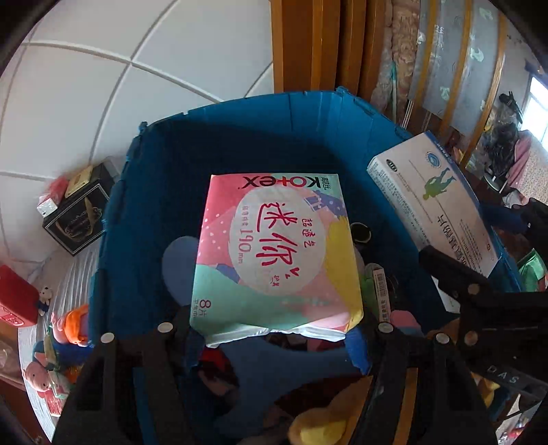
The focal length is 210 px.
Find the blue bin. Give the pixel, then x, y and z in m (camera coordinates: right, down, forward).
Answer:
(240, 137), at (-0.065, -0.184, 0.378)

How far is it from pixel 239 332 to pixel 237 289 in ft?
0.06

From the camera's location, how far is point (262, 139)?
0.40 m

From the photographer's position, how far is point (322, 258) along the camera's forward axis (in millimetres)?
81

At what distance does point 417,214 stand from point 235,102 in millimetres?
347

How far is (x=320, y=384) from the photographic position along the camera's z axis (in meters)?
0.15

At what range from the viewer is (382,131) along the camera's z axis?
27.1 cm

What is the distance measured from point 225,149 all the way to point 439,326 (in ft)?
1.62

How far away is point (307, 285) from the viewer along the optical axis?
0.256ft

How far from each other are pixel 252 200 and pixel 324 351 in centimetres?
14.4

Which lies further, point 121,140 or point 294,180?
point 121,140

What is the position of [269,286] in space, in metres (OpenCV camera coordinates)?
(-0.001, 0.021, 0.079)

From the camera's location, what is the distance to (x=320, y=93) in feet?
1.15

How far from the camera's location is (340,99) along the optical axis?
0.34 metres

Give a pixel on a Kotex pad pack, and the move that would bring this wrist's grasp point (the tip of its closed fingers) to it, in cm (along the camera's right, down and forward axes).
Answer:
[277, 260], offset (0.2, -2.3, -4.9)

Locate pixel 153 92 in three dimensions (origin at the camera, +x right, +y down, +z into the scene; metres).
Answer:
(-0.349, -0.407, 0.439)

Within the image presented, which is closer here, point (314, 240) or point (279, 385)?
point (314, 240)

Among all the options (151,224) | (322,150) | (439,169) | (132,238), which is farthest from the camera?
(322,150)

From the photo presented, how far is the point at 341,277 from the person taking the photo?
80mm
